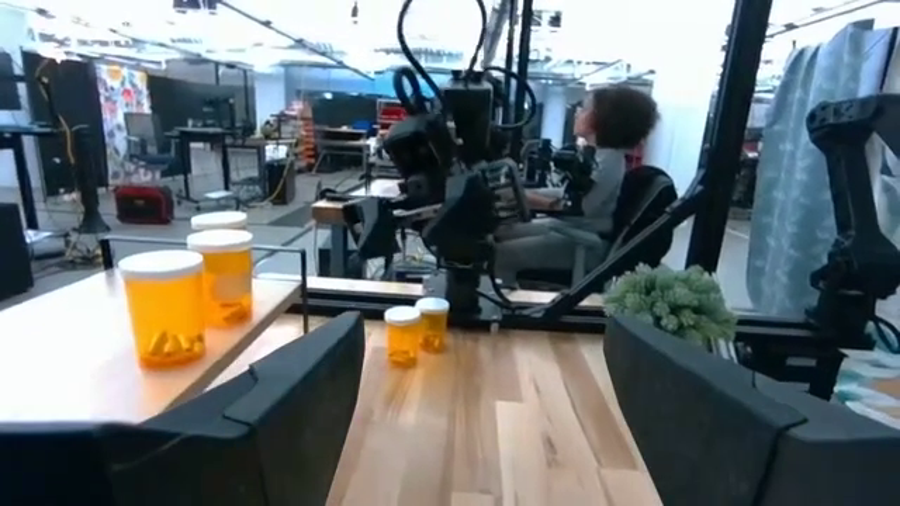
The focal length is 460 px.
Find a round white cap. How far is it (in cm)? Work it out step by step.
Location: (227, 218)
Endpoints: (190, 221), (246, 219)
Size in pixels = √((246 − 190)² + (221 − 219)²) = 56 px
Real size ≈ 4.6 cm
Distance = focal length × real size / size in pixels = 460 × 4.6 / 56 = 37.8 cm
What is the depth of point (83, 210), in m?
3.62
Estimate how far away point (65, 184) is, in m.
3.57
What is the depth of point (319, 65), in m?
4.46
